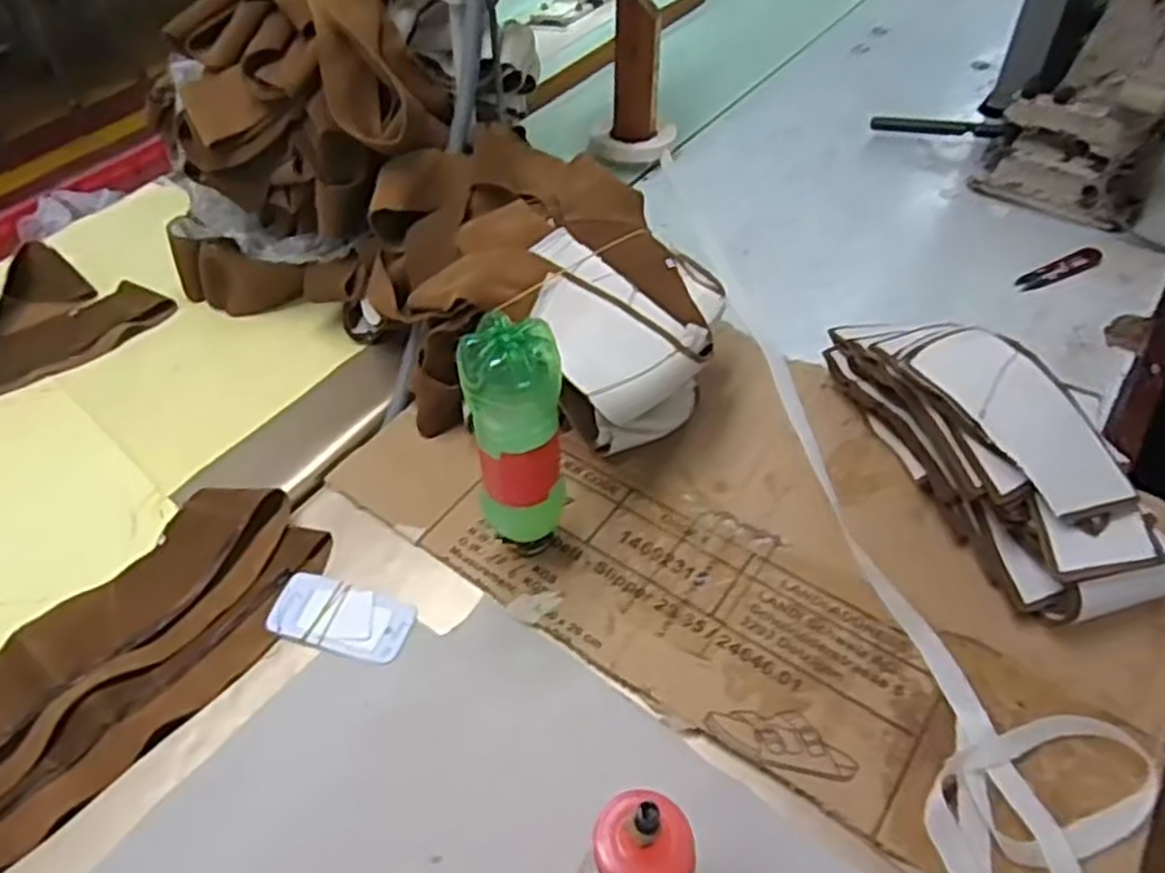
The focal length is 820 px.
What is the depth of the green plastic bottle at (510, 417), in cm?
55.9
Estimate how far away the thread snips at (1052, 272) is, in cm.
79.0
